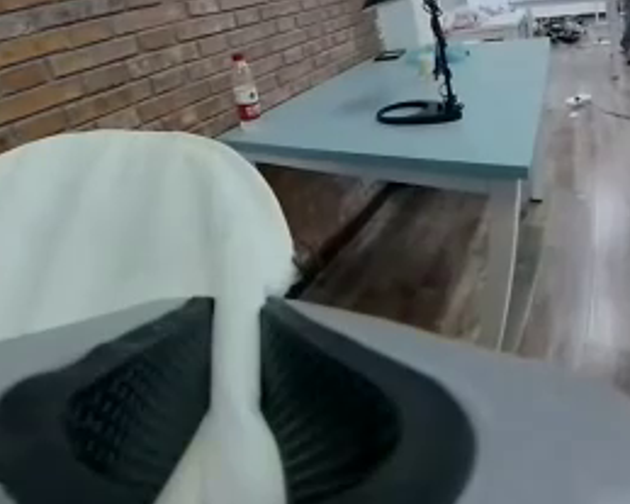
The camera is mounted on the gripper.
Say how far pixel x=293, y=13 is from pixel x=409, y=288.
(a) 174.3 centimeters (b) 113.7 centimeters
(b) 113.7 centimeters
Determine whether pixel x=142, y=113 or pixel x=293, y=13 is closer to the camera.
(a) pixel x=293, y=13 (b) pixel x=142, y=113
(b) pixel x=142, y=113
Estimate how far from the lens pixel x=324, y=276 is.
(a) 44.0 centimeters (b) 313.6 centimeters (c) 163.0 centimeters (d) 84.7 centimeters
(c) 163.0 centimeters
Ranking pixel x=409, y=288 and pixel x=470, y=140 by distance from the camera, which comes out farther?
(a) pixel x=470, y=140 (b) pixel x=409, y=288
(b) pixel x=409, y=288
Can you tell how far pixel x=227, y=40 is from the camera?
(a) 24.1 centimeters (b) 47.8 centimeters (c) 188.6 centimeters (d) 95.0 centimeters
(d) 95.0 centimeters
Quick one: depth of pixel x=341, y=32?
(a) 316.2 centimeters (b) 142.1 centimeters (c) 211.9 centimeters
(b) 142.1 centimeters
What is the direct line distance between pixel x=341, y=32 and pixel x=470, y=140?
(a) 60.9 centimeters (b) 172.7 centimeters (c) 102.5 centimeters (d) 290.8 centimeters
(c) 102.5 centimeters
